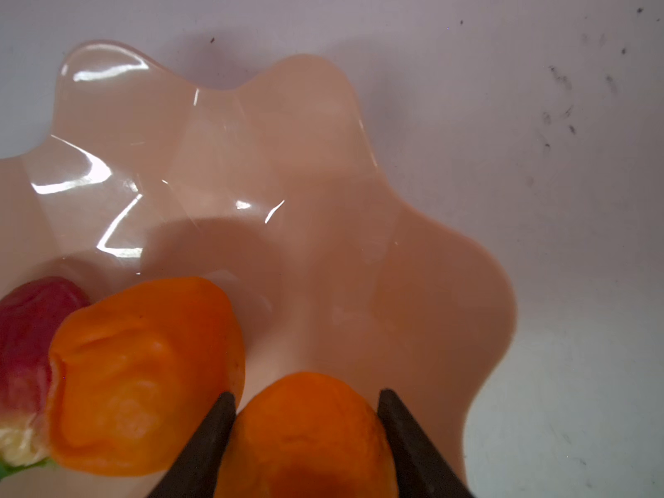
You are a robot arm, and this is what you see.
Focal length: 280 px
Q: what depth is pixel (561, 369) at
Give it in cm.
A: about 15.8 centimeters
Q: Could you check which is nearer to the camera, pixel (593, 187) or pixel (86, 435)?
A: pixel (86, 435)
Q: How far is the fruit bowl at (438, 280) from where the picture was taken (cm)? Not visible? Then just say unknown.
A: about 10.5 centimeters
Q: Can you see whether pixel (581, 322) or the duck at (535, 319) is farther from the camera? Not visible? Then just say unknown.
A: unknown
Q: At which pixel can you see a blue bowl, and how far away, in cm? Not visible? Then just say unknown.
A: unknown
